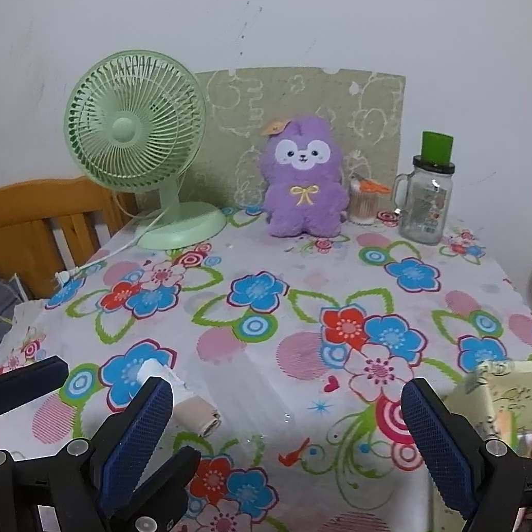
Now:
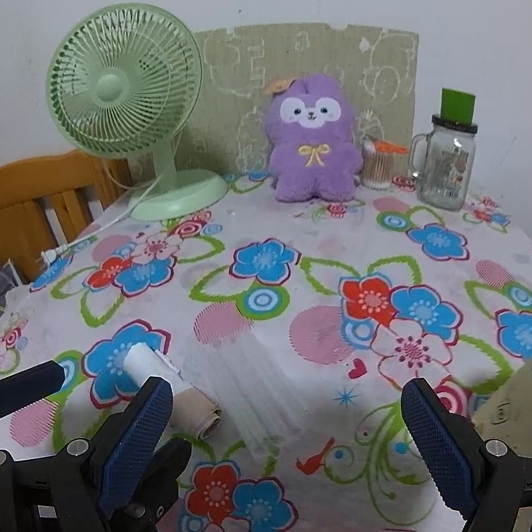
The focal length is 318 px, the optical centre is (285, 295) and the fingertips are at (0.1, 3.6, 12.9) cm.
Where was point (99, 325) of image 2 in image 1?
[113, 342]
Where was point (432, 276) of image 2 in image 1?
[403, 306]
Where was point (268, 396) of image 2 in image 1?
[257, 404]
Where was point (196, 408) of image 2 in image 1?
[198, 412]
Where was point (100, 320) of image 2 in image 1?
[113, 338]
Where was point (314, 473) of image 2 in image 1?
[293, 466]
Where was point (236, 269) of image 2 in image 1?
[233, 298]
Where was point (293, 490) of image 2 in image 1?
[275, 478]
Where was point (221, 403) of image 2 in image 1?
[219, 409]
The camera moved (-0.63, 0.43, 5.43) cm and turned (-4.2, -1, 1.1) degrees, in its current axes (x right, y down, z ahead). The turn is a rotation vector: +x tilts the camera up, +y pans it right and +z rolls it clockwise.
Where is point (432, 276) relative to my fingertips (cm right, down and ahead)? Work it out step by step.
In image 1: (403, 306)
Lens distortion: too large to triangulate
Depth ≈ 31.2 cm
Right of the camera ≈ 15.6 cm
Down from the camera ≈ -2.1 cm
Offset = (right, down, depth) - fingertips = (15.6, -2.1, 31.2) - (0.1, 3.6, 12.9) = (15.5, -5.7, 18.3) cm
If I closed now, would that point be between the fingertips? no
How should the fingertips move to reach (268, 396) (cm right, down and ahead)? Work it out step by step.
In image 1: (257, 404)
Lens distortion: too large to triangulate
Depth ≈ 21.9 cm
Right of the camera ≈ -1.2 cm
Down from the camera ≈ 7.2 cm
Offset = (right, down, depth) - fingertips = (-1.2, 7.2, 21.9) - (0.1, 3.6, 12.9) = (-1.3, 3.6, 9.0) cm
If I closed now, would that point be between the fingertips? no
